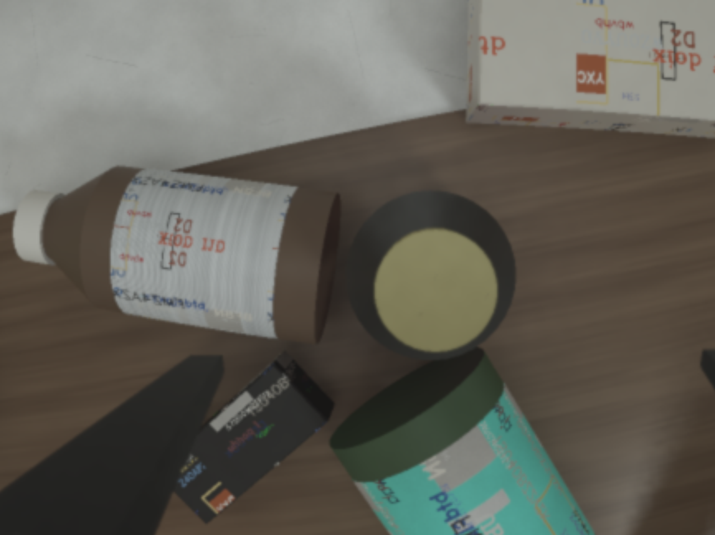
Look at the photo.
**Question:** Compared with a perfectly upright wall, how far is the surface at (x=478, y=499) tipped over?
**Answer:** ~79°

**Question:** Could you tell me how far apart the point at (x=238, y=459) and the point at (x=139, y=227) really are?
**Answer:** ~10.4 centimetres

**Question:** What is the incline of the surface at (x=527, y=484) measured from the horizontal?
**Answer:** ~43°

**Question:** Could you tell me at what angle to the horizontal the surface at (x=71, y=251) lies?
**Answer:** ~34°

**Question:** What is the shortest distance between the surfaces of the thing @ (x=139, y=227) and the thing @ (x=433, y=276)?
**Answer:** ~1.1 centimetres

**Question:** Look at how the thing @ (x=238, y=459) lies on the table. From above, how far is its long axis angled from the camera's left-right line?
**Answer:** ~42°

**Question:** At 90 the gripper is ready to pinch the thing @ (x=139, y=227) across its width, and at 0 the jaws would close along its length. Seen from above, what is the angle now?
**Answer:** ~8°

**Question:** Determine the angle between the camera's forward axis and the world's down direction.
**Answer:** ~6°

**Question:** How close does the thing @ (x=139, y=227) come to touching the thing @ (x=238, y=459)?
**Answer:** ~1.1 centimetres

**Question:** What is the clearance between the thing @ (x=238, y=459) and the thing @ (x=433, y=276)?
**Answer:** ~4.6 centimetres

